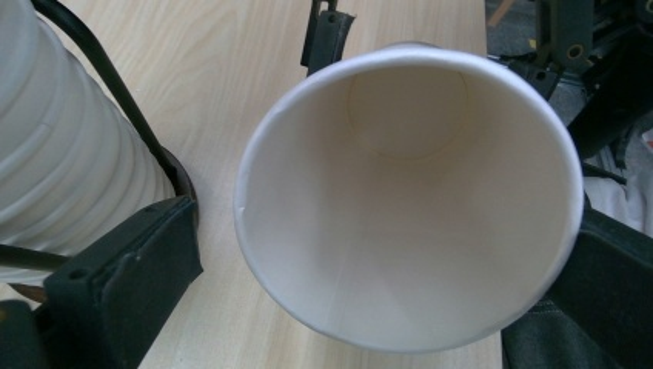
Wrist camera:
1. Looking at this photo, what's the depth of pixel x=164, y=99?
25.1 cm.
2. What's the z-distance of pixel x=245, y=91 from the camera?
26.5 cm.
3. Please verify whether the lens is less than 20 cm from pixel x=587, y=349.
Nope.
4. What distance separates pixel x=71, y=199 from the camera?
11.7 cm.
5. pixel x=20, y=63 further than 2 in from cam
Yep.
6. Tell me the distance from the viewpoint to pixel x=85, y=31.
11.7 cm.
